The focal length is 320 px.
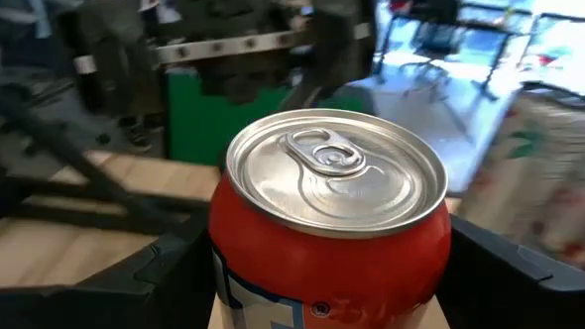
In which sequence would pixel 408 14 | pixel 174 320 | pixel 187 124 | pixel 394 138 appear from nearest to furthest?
pixel 174 320
pixel 394 138
pixel 187 124
pixel 408 14

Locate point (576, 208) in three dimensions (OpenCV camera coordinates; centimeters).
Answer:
(22.3, 3.5, 24.5)

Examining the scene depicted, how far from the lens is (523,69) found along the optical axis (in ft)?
11.654

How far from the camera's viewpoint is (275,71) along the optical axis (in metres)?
0.210

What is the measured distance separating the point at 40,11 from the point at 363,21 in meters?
2.704

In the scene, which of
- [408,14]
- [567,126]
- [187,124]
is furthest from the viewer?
[408,14]

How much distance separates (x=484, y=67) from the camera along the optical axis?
3593 millimetres

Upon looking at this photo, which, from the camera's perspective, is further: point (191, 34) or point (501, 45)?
point (501, 45)

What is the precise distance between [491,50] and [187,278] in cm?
427.1

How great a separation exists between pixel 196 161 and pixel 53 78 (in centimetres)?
136.4

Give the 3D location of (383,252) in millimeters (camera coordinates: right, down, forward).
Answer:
(19, 18, 66)

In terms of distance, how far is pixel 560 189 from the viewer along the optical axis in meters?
0.251

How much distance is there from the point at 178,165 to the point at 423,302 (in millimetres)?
604

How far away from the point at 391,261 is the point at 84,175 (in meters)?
0.453

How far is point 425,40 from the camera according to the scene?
11.439ft

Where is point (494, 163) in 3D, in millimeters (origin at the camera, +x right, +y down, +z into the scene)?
(155, -1, 243)

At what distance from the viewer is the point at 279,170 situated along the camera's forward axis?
0.077 metres

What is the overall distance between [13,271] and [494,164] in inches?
21.32

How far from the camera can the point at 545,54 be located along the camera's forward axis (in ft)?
11.253

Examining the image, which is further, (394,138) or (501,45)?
(501,45)

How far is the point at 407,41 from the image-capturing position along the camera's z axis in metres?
3.529

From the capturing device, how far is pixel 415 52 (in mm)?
3563
